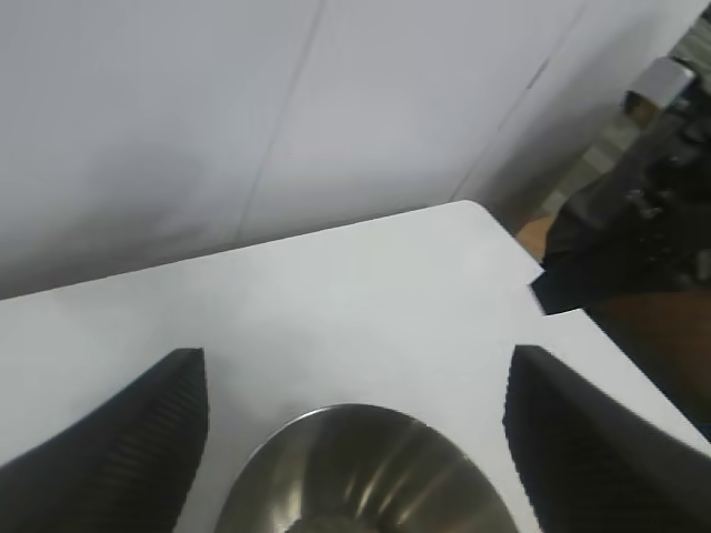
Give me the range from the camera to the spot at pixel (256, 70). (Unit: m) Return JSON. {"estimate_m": 0.524}
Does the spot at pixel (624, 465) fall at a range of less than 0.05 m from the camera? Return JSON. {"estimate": false}
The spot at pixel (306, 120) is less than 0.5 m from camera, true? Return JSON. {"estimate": false}
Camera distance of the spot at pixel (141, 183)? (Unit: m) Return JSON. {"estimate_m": 0.548}
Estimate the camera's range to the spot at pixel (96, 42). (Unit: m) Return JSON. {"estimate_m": 0.426}
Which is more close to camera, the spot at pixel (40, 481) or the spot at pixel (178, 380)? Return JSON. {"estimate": "spot at pixel (40, 481)"}
